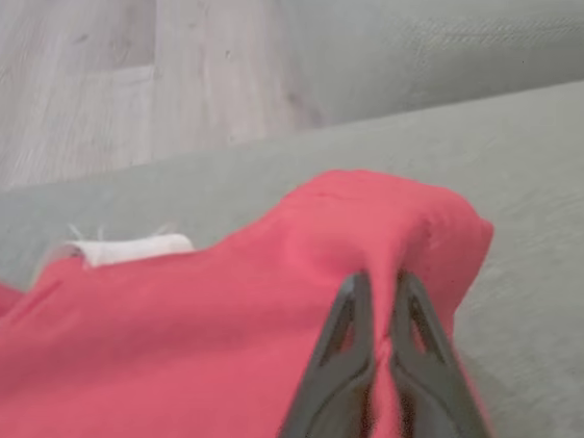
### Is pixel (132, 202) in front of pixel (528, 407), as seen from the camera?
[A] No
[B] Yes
A

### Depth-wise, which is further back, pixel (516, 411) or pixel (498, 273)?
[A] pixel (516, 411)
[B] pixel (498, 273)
B

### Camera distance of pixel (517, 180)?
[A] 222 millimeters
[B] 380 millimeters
A

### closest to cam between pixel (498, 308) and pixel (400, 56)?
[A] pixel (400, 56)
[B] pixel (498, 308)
B

